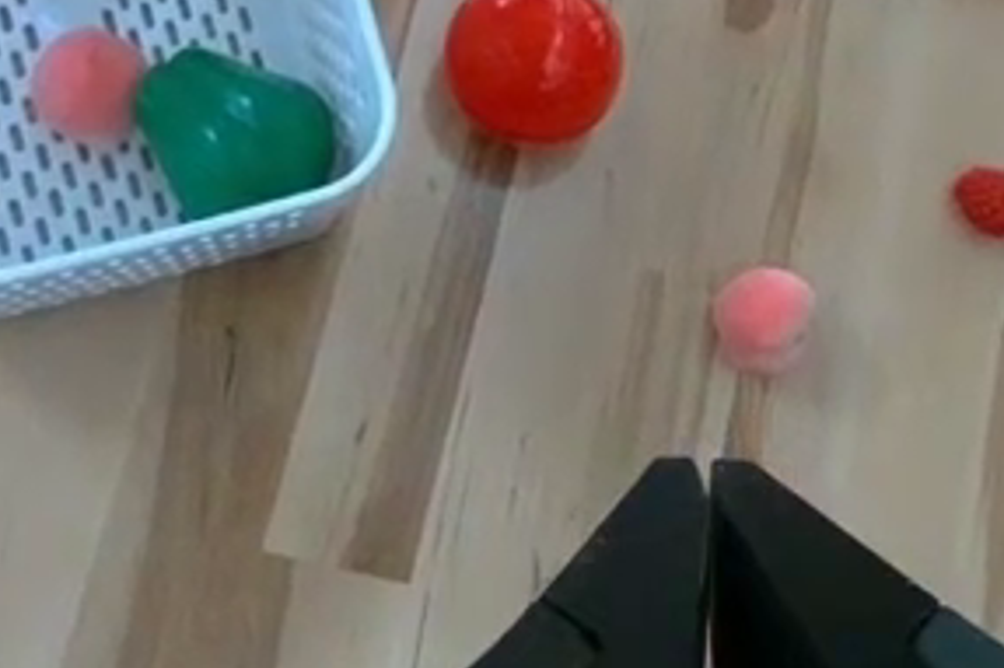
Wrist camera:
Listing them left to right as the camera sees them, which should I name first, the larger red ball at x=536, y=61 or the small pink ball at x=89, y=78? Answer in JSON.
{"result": "the small pink ball"}
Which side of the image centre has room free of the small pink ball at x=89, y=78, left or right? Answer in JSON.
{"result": "right"}
